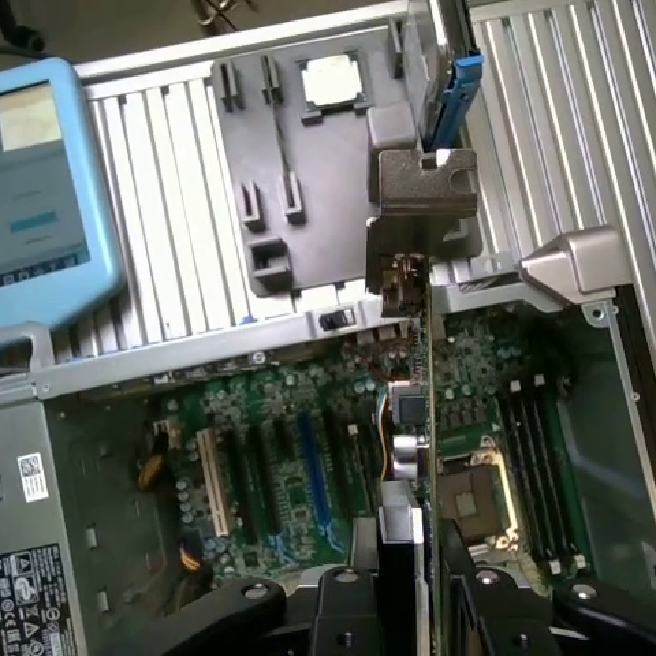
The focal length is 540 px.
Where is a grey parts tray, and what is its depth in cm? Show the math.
Pixel: (298, 153)
Opposite edges: (302, 44), (346, 279)
Span in pixels = sqrt((346 - 302)**2 + (279 - 44)**2) = 239 px
True span ~ 21.7 cm
Depth = focal length * true span / span in pixels = 540 * 21.7 / 239 = 49.0 cm
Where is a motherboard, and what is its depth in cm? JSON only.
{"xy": [274, 451], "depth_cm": 44.4}
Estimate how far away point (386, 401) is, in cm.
43.9
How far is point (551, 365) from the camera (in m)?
0.43
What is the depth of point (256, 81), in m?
0.48
